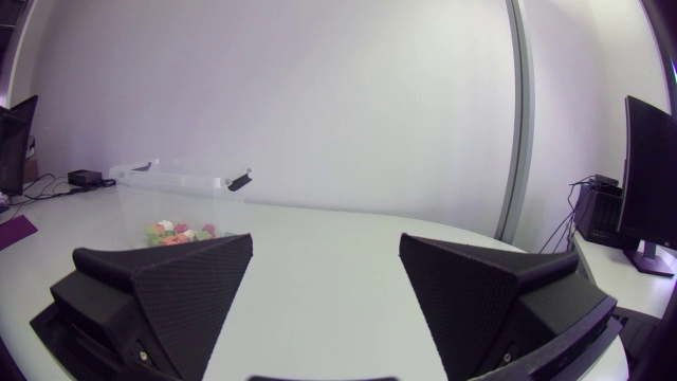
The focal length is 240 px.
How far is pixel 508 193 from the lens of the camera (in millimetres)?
584

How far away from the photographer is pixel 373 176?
79.8 centimetres

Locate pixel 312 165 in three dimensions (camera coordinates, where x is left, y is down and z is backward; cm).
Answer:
(5.4, -4.2, -79.5)

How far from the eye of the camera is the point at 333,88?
747 millimetres

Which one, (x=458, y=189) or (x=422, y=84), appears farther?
(x=458, y=189)

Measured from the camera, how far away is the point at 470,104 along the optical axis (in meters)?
0.743

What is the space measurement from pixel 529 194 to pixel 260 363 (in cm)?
113.5

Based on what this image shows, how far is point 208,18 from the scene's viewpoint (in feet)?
2.273

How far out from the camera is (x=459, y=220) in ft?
2.703

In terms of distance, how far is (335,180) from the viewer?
2.634 ft

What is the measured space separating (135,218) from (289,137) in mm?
534

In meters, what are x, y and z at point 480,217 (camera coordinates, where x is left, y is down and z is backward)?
(-0.610, 0.157, -0.821)

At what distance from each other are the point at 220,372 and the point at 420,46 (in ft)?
3.175

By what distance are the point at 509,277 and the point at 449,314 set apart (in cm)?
3.1

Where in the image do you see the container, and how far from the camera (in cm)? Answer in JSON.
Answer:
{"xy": [180, 180], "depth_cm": 32.6}

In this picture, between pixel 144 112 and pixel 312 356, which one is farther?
pixel 144 112

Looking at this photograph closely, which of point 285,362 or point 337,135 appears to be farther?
point 337,135

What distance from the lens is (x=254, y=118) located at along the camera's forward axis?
768 mm
